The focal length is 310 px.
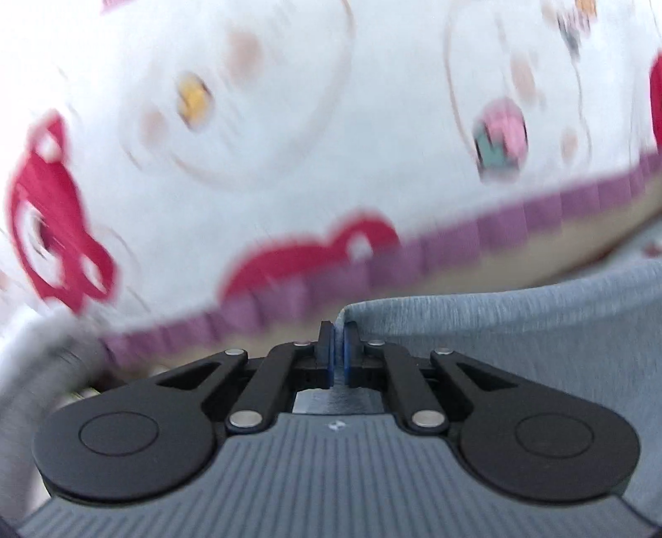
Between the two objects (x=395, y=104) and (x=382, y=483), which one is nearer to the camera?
(x=382, y=483)

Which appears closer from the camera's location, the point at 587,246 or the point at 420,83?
the point at 420,83

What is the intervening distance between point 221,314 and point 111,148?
21.3 cm

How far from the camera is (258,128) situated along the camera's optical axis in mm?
242

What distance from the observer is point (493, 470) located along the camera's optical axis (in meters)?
0.046

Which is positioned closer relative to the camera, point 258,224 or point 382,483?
point 382,483

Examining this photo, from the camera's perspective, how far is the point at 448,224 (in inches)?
11.06

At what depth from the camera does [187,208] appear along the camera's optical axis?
0.266m

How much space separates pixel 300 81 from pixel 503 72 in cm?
19.1

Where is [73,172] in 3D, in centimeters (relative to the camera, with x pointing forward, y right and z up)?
(24.5, -28.6, 10.5)

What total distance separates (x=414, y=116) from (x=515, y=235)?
0.163 meters

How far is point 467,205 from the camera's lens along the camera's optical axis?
10.74 inches

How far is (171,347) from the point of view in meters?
0.329

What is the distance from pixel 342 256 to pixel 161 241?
0.181 meters

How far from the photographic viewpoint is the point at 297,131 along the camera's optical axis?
24.4cm

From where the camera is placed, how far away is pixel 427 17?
20.0 centimetres

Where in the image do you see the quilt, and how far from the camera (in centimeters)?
[247,145], 24.7 centimeters

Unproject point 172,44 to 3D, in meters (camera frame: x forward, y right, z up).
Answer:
(0.206, -0.149, 0.208)
